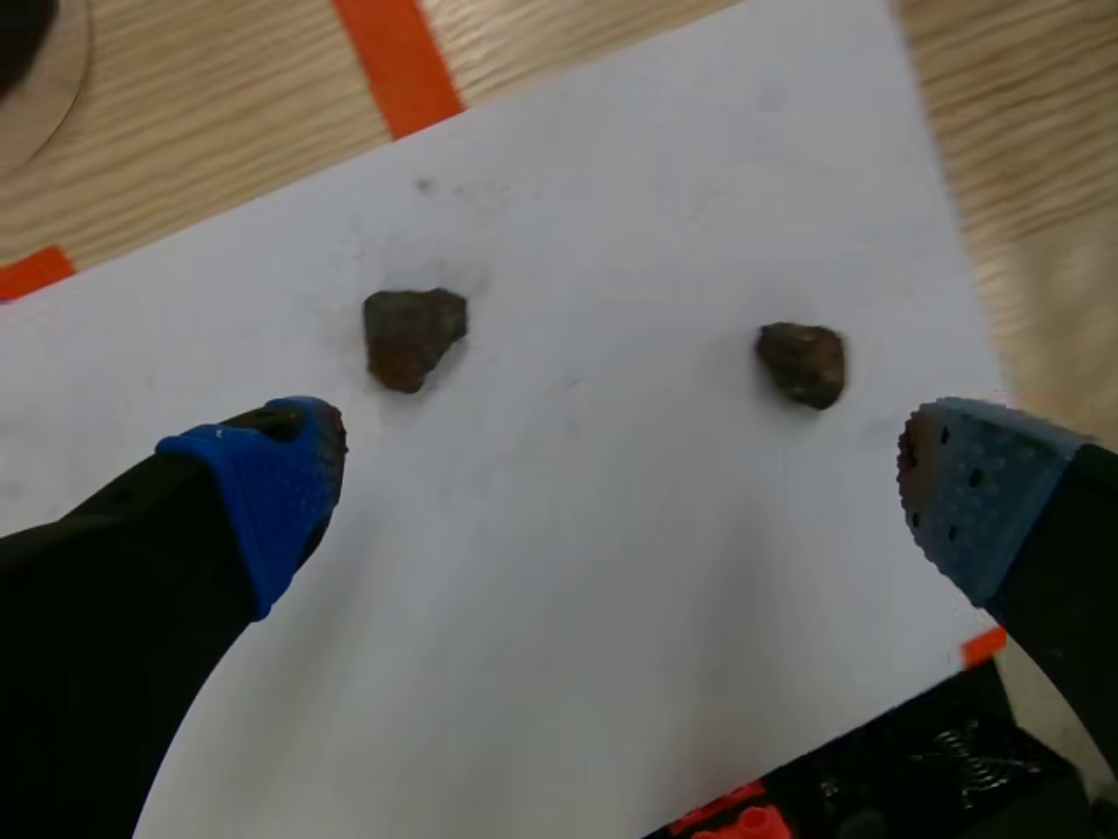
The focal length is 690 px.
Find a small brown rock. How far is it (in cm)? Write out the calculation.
Location: (413, 327)
Endpoints: (414, 292), (420, 388)
Size in the image = √((420 − 414)² + (388 − 292)²) = 96 px
True size ≈ 2.3 cm
Depth = focal length × true size ÷ size in the image = 690 × 2.3 ÷ 96 = 16.5 cm
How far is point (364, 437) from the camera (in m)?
0.18
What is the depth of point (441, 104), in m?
0.17
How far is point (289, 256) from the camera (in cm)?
16.7
